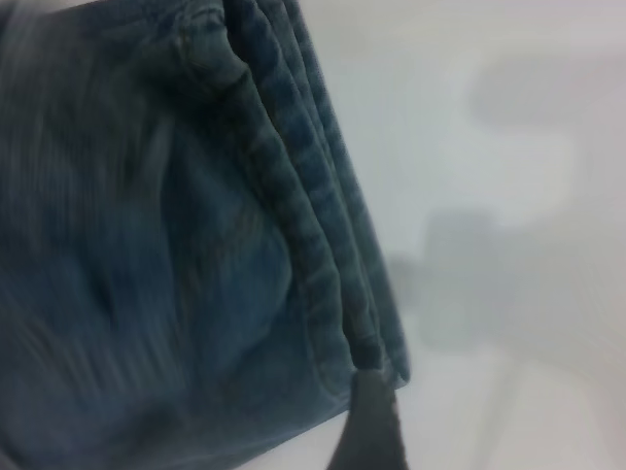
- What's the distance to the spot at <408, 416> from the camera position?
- 0.273 m
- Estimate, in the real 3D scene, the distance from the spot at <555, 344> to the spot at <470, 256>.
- 0.050 m
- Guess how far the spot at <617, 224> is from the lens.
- 0.254 m
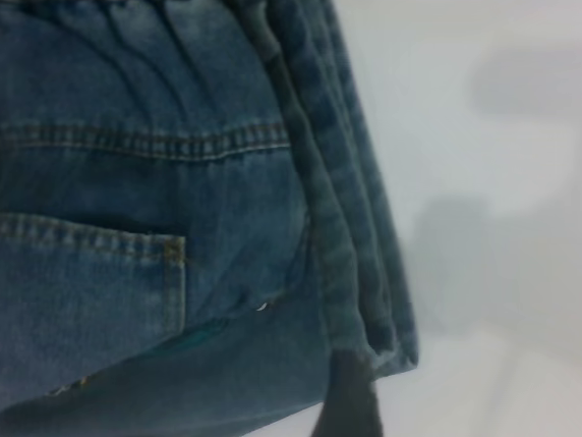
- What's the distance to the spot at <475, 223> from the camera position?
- 0.262 m
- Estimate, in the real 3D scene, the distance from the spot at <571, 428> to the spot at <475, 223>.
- 0.094 m
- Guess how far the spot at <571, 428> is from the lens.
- 0.262 m
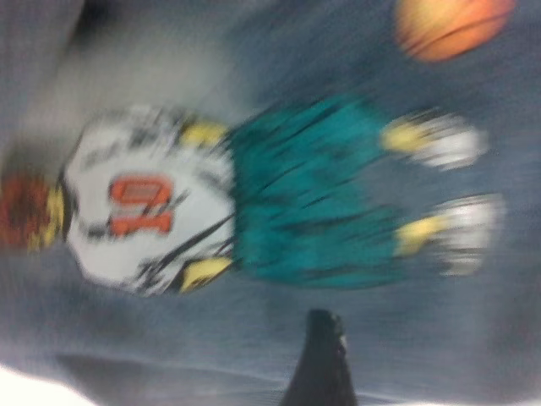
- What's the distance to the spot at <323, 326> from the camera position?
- 0.114 m
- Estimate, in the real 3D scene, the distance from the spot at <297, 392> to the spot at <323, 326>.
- 0.026 m
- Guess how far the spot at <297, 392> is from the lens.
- 0.089 m
